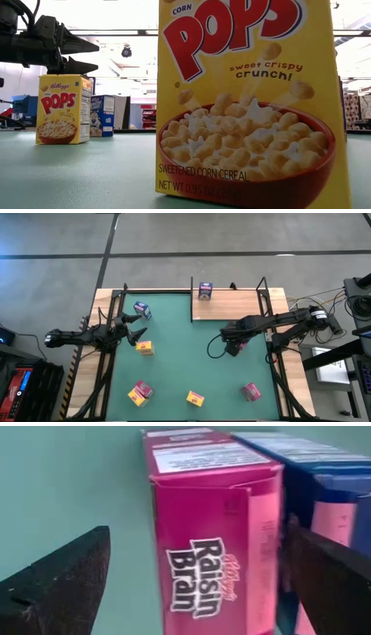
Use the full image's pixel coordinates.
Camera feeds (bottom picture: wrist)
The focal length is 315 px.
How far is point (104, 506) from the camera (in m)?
0.235
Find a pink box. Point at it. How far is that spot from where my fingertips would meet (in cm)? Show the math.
Where the fingertips would meet: at (206, 544), depth ≈ 10.9 cm
Pink box: at (212, 534), depth ≈ 11.5 cm
Ahead = object depth − fingertip depth = 11.5 − 10.9 = 0.6 cm
Right of the fingertips ≈ 0.3 cm
Down from the fingertips ≈ -0.2 cm
Straight-line distance = √(ahead² + right² + down²) = √(0.6² + 0.3² + (-0.2)²) = 0.7 cm
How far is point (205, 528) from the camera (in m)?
0.114
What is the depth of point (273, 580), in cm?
12.5
